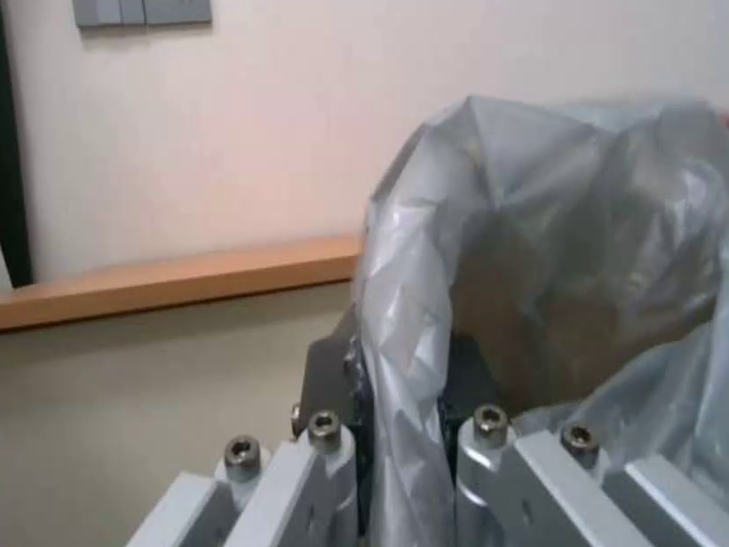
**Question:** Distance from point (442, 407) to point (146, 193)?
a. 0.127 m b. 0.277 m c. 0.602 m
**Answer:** c

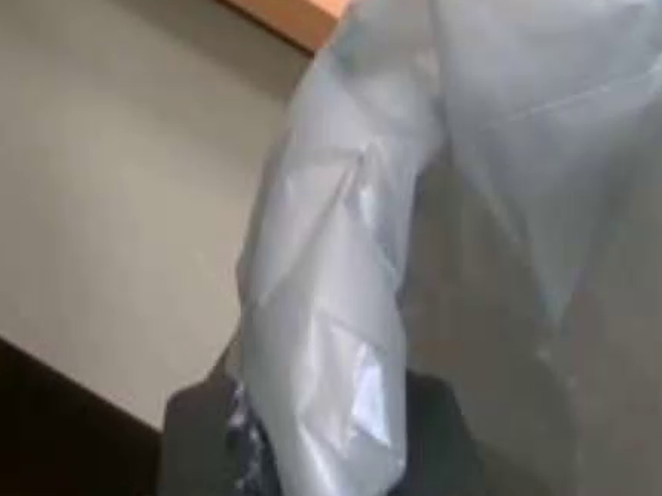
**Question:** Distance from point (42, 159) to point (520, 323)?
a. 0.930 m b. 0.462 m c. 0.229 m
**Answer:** c

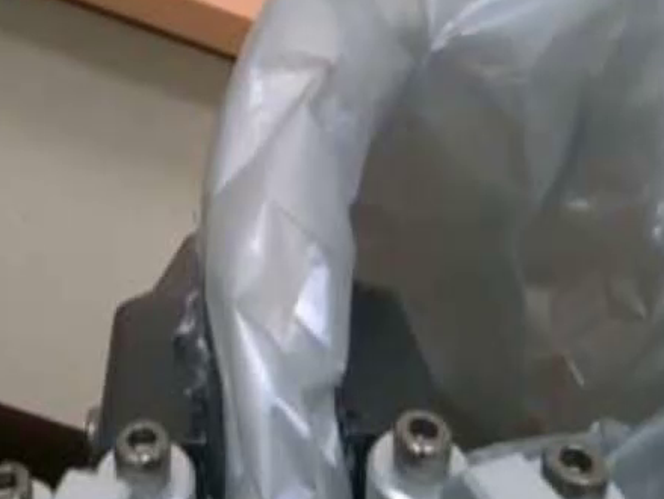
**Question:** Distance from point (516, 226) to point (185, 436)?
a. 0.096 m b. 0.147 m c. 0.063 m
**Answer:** a

